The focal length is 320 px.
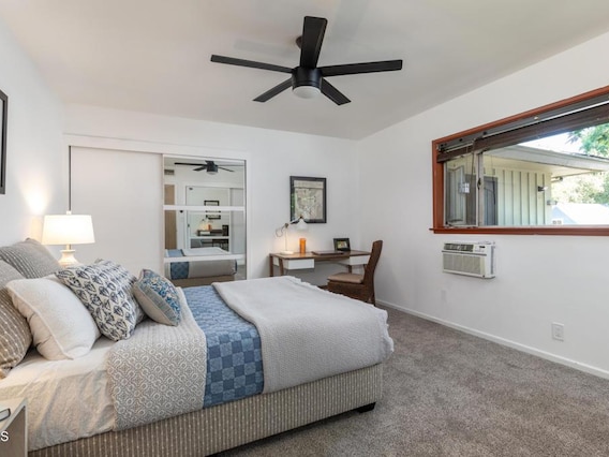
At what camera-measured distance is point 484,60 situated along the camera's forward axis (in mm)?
2609

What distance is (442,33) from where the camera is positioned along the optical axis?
2243mm

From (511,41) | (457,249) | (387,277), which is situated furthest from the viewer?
(387,277)

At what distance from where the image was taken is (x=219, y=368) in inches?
58.7

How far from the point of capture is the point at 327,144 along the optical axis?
4853 mm

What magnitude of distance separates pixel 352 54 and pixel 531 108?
63.1 inches

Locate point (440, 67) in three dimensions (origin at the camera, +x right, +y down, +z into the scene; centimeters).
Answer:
(115, -136, 270)

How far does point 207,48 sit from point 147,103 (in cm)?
143

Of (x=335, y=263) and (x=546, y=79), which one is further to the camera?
(x=335, y=263)

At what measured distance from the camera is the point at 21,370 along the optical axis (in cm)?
124

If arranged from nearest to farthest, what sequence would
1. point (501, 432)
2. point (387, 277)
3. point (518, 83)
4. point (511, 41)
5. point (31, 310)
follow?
point (31, 310) < point (501, 432) < point (511, 41) < point (518, 83) < point (387, 277)

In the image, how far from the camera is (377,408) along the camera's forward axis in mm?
1952

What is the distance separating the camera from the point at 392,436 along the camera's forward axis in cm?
170

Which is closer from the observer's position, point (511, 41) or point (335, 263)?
point (511, 41)

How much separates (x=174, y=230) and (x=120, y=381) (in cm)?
286

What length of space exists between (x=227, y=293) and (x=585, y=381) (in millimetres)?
2631

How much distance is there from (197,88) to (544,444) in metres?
3.63

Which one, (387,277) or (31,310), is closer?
(31,310)

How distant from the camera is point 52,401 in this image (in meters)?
1.22

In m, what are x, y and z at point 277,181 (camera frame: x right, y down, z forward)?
(-0.38, -0.65, 4.51)

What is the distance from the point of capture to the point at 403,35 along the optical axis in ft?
7.46

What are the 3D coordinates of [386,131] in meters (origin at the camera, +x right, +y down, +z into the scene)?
(1.13, -1.33, 4.39)

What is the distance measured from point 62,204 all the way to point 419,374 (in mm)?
3802
